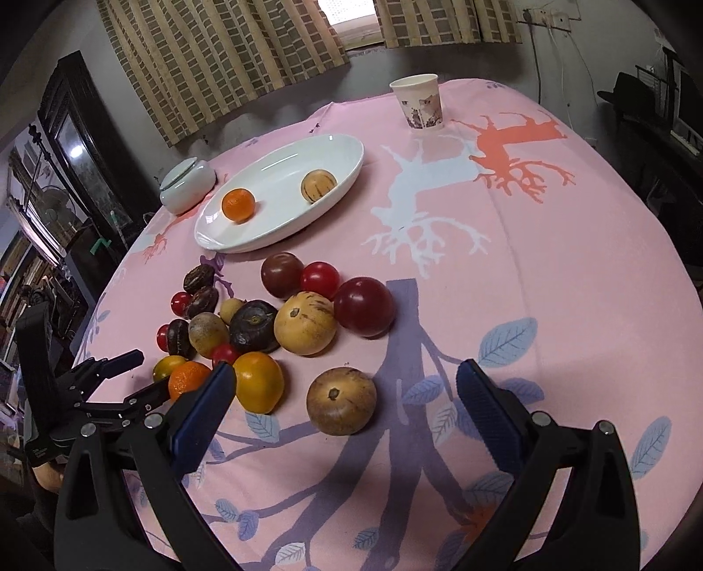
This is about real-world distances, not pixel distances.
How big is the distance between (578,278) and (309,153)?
1.284 feet

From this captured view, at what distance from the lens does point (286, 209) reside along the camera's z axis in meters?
0.321

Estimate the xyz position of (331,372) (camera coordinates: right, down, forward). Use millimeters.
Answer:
(-9, 48, 148)

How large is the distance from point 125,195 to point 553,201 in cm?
170.2

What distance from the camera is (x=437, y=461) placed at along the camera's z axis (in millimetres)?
119

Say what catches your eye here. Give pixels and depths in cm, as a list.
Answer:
- brown fruit (341, 400): 13.2 cm

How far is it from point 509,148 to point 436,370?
26.8 cm

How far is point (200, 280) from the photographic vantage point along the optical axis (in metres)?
0.271

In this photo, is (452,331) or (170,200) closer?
(452,331)

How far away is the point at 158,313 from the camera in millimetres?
299

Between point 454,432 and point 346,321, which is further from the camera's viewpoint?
point 346,321

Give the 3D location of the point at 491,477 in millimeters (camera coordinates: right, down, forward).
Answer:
(76, 101, 102)

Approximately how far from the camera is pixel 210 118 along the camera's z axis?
900 mm

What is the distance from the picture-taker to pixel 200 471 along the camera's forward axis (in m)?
0.151

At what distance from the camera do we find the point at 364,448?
0.139 m

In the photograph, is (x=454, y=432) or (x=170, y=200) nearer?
(x=454, y=432)

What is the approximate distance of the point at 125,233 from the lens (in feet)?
4.223

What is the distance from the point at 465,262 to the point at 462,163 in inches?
5.64
